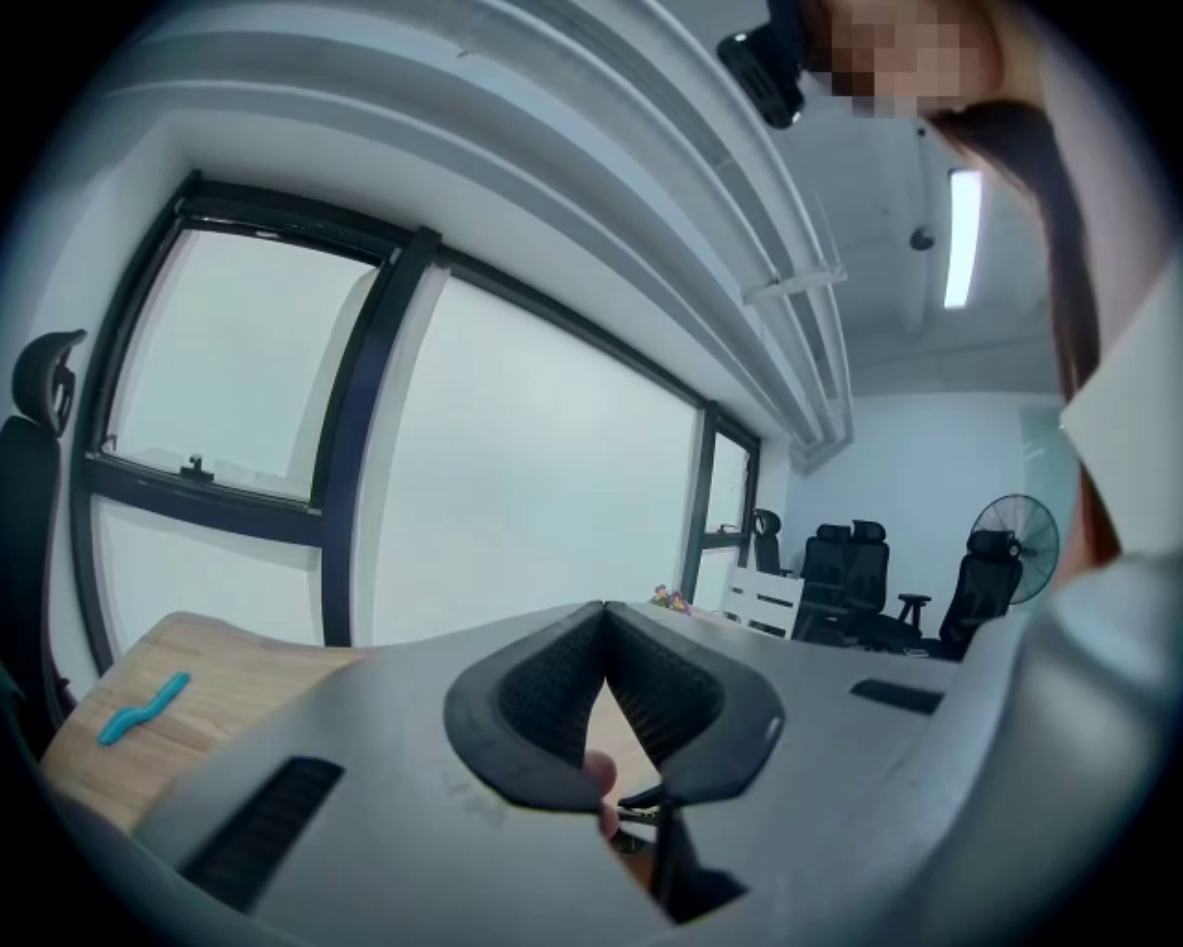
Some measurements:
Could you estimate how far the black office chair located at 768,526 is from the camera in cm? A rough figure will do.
136
